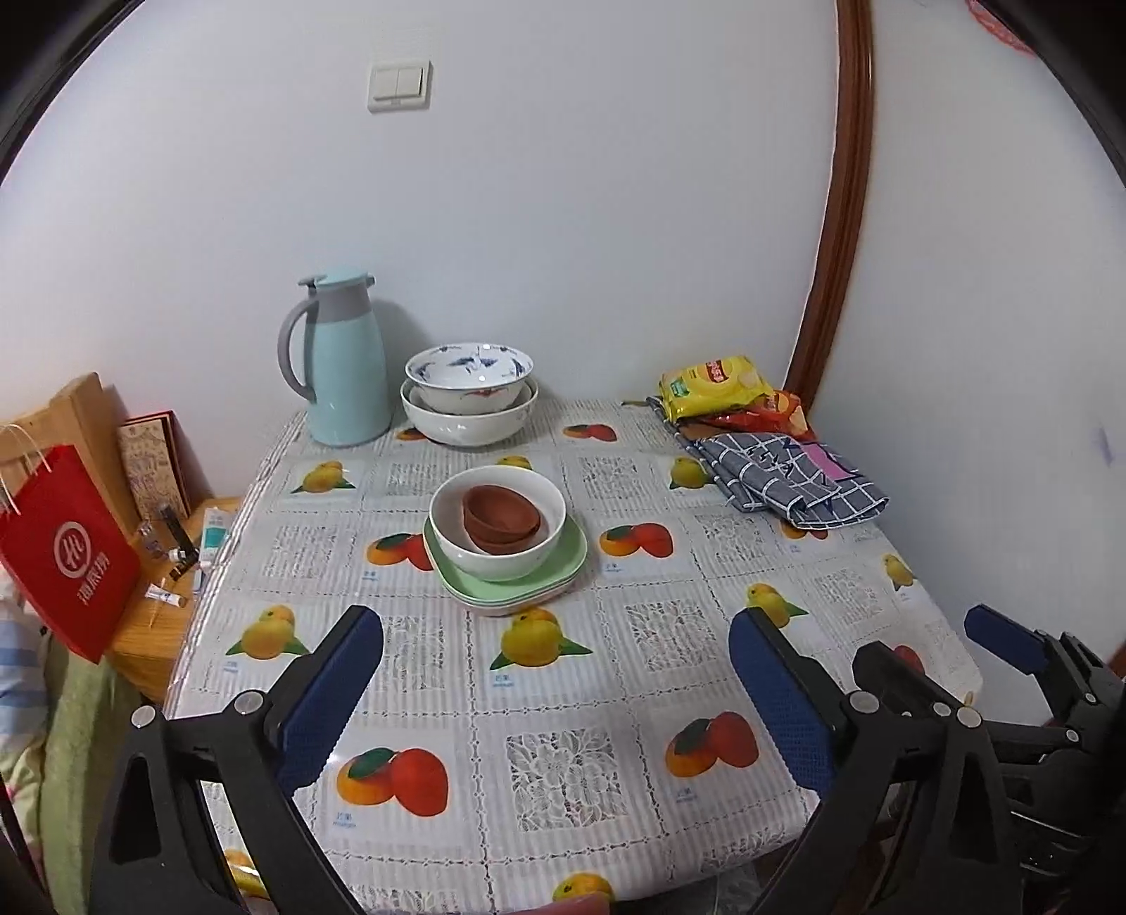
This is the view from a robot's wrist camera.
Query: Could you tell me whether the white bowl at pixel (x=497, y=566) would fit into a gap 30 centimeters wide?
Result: Yes
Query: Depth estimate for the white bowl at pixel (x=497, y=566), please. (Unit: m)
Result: The depth is 0.348 meters.
